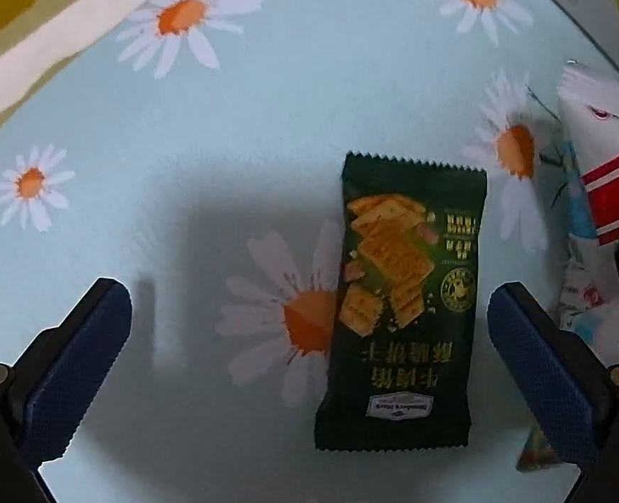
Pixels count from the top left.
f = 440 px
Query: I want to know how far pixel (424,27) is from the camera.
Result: 15.3 centimeters.
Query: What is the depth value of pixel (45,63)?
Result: 30.8 centimeters.
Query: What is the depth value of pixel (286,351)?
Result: 13.8 centimeters.
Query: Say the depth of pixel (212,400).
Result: 13.5 centimeters.
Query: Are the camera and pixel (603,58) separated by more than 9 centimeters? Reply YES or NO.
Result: YES.
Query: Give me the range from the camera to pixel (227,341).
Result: 13.7 centimeters.
